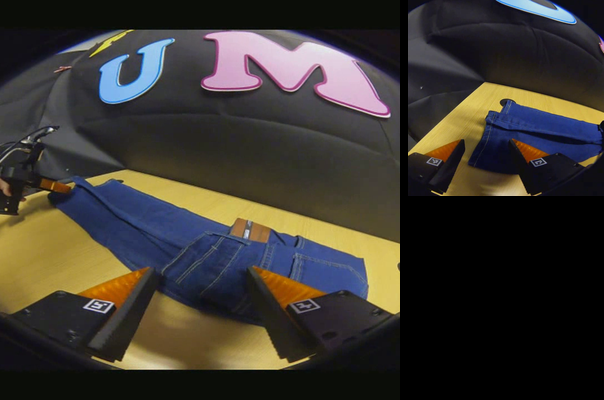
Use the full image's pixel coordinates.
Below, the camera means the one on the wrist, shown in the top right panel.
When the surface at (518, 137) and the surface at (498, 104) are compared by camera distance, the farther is the surface at (498, 104).
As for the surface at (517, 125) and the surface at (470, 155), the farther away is the surface at (517, 125).
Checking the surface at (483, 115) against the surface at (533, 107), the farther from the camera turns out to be the surface at (533, 107).
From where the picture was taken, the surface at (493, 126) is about 23 cm away.
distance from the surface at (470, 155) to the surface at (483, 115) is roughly 14 cm
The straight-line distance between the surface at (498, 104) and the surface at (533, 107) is 13 cm.
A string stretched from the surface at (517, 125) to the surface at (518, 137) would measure 4 cm.
